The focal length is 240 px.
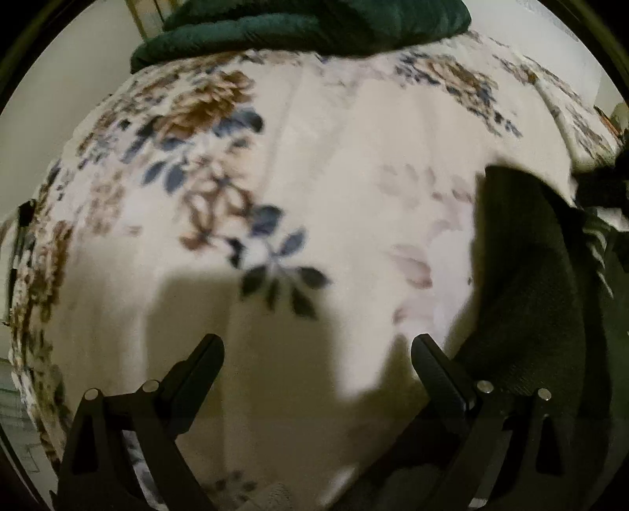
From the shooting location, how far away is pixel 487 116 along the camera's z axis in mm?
180

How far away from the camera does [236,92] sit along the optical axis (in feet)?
0.718

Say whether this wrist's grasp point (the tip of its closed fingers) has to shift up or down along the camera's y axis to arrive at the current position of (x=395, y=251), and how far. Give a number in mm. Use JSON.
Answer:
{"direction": "up", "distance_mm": 44}

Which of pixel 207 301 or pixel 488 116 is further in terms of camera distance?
pixel 488 116

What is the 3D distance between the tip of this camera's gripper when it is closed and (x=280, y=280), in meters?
0.034

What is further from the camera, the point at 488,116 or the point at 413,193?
the point at 488,116

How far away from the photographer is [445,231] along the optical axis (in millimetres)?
136

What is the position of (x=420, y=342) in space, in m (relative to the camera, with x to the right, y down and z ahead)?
(0.047, 0.034, 0.097)

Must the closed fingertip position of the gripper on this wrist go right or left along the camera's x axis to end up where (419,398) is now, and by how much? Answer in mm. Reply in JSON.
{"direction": "right", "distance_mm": 55}

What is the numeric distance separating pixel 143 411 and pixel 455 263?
0.164m

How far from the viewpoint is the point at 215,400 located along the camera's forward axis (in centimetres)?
11.1

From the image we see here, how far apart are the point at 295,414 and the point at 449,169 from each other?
19.6cm

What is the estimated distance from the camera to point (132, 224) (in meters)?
0.161

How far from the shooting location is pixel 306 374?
114 millimetres

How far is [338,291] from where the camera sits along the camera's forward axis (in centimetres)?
12.7

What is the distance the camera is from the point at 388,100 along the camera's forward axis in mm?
190

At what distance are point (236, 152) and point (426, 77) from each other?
0.259m

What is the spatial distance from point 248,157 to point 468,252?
176mm

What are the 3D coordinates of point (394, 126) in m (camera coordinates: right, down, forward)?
(0.068, -0.123, 0.174)

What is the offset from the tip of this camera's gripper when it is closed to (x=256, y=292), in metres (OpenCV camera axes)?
(-0.033, -0.020, 0.001)

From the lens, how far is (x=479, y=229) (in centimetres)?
13.5

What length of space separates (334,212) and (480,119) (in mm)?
213

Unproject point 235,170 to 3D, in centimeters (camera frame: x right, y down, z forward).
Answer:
(-6.2, -7.5, 16.7)

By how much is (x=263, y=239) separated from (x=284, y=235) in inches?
0.53

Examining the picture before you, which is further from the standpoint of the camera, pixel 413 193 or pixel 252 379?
pixel 413 193

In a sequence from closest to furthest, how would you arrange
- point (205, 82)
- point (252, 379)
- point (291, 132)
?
point (252, 379), point (291, 132), point (205, 82)

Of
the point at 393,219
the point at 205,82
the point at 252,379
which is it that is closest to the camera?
the point at 252,379
